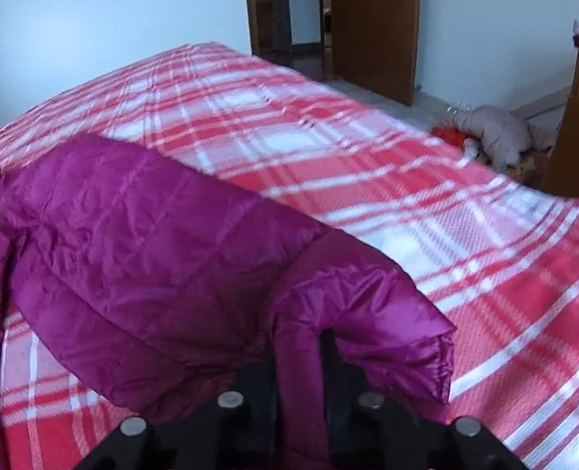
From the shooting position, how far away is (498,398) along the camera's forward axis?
0.104 metres

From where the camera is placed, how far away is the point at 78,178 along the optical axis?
21.0 centimetres

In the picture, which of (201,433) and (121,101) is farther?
(121,101)

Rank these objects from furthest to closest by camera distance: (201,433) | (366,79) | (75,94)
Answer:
(366,79), (75,94), (201,433)

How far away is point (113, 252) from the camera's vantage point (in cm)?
18.1

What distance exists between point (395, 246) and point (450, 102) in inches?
77.63

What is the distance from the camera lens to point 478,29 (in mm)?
1245

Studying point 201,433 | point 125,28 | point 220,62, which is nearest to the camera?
point 201,433

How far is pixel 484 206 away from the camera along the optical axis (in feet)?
0.664

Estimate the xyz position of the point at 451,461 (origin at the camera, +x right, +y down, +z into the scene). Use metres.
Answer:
(0.040, 0.055, 0.055)

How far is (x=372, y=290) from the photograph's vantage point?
116mm

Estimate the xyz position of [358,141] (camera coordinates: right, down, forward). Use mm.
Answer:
(65, -90, 286)

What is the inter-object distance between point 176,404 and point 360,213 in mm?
156

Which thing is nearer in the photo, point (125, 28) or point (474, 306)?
point (474, 306)

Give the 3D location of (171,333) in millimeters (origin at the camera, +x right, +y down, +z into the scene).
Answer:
(-60, 48, 146)

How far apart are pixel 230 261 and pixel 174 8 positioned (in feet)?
7.352

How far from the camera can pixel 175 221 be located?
0.185m

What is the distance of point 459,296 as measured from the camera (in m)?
0.150

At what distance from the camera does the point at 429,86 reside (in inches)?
70.70

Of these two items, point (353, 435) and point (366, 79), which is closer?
point (353, 435)

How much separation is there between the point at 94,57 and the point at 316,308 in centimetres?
230.3

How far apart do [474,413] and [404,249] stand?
0.102 metres

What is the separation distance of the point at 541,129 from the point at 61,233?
1698mm
